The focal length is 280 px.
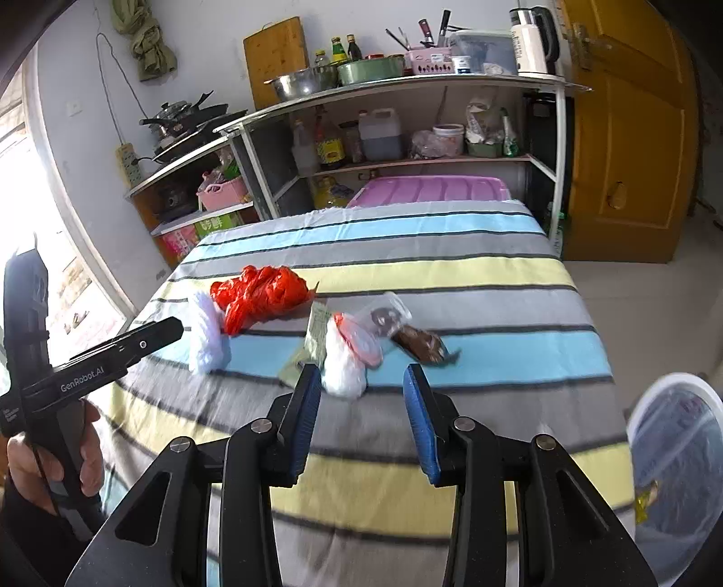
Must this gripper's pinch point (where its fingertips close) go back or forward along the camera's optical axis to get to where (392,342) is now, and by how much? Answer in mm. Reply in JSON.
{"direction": "forward", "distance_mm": 90}

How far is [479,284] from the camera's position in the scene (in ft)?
0.800

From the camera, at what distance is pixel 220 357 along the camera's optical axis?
0.228m

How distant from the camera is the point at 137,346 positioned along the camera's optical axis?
0.453 ft

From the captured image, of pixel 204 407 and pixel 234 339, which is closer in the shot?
pixel 204 407

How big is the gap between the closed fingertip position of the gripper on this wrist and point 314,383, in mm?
29

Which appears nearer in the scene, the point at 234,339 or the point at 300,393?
the point at 300,393

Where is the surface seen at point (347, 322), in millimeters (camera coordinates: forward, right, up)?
(198, -9, -13)

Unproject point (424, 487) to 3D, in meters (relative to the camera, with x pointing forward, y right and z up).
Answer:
(0.133, 0.038, -0.107)

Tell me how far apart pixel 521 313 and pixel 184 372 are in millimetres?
326

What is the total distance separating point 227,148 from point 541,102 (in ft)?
4.047

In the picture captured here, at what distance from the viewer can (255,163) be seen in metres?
0.806

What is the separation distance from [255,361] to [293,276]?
0.275ft

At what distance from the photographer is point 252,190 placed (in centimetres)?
85.3

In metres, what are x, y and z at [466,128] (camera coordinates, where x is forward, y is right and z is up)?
(0.877, 0.417, 0.685)

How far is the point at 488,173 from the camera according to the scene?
0.982m

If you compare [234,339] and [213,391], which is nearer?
[213,391]

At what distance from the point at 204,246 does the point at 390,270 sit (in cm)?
37.8

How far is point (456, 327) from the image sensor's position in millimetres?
214

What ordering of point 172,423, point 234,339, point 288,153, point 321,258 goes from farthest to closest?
point 288,153 → point 321,258 → point 234,339 → point 172,423

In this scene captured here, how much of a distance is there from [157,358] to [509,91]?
4.482 feet

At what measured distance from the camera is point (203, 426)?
0.624ft

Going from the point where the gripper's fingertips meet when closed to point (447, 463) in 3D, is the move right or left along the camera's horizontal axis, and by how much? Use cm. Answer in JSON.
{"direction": "right", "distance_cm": 2.4}

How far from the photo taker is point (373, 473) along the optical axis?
14.7 cm

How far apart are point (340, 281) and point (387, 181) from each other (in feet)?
2.788

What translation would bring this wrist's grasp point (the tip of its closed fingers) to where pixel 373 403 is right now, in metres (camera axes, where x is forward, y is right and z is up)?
(0.054, 0.009, -0.032)

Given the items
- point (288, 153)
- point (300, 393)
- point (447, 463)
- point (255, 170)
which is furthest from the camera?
point (288, 153)
